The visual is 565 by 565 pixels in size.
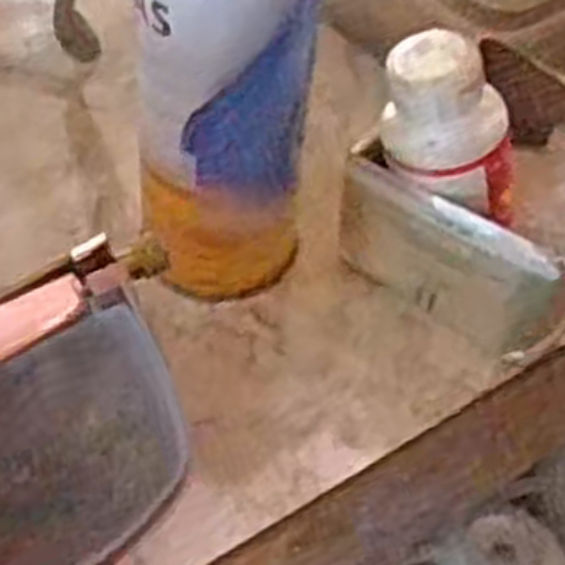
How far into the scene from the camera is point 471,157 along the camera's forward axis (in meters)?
0.419

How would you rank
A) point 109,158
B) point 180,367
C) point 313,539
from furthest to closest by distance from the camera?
point 313,539, point 109,158, point 180,367

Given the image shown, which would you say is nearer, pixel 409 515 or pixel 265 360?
pixel 265 360

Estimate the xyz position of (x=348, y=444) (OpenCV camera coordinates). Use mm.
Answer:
(24, 59, 436)

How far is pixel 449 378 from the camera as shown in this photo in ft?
1.514

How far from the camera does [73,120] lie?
540 mm

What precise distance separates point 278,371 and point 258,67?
12.7 centimetres

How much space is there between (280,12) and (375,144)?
0.078 metres

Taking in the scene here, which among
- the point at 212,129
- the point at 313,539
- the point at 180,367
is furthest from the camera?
the point at 313,539

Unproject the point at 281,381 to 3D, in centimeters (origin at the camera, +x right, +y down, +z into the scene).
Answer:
(-0.1, 3.8, 45.6)

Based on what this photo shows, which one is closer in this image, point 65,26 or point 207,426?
point 207,426

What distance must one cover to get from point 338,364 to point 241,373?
0.126 ft

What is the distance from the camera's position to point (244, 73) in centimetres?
39.2

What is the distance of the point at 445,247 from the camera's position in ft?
1.440

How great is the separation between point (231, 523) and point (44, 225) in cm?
16.2

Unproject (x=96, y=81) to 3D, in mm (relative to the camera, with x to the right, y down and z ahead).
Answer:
(-91, -98, 553)

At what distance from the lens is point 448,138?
41.8 centimetres

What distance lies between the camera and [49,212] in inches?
19.76

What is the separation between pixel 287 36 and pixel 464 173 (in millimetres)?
85

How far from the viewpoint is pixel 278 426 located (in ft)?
1.453

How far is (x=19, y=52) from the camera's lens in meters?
0.565

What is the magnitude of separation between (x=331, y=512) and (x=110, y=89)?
0.276 m
